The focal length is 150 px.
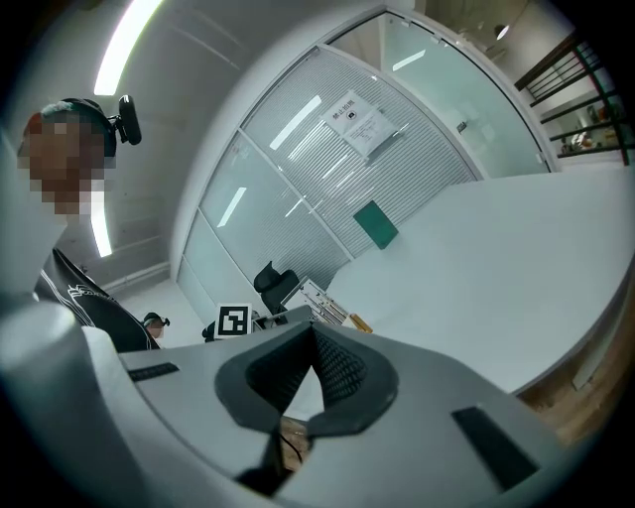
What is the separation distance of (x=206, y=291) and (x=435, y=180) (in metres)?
3.091

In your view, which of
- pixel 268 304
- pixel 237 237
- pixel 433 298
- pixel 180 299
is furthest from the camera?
pixel 180 299

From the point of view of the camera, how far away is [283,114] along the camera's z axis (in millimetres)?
989

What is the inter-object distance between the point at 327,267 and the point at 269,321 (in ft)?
3.269

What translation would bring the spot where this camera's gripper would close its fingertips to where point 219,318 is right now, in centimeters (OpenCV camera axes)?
(-16.3, 6.7, 11.7)

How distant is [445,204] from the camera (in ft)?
1.961

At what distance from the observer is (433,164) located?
2.522 ft

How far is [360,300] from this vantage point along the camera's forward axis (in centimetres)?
51.8

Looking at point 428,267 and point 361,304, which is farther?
point 361,304

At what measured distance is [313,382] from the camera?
1.025ft

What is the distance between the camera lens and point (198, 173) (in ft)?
4.852

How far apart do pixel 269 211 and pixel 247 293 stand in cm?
104.6

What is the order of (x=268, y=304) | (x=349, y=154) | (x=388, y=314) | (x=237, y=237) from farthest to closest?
(x=237, y=237), (x=268, y=304), (x=349, y=154), (x=388, y=314)

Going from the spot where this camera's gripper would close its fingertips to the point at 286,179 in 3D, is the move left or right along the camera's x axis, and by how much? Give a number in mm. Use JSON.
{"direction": "left", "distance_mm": 239}

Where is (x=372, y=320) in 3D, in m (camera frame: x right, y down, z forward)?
(0.152, 0.190, 0.370)

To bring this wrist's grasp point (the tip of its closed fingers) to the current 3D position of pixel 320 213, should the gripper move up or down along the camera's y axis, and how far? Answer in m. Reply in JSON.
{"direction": "up", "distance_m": 0.340}

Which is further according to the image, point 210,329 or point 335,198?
point 210,329

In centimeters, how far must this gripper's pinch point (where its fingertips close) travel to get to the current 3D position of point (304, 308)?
22.1

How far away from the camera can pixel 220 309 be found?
0.770 ft

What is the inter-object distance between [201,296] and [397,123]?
3.372 metres

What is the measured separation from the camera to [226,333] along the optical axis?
0.693 ft

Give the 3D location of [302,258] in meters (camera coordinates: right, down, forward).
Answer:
(-0.125, 0.065, 1.306)

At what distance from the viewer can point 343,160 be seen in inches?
37.98

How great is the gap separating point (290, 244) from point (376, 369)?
128.2cm

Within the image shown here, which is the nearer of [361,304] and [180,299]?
[361,304]

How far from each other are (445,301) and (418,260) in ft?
0.761

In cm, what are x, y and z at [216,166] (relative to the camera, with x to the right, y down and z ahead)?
(-109.1, -93.1, 133.5)
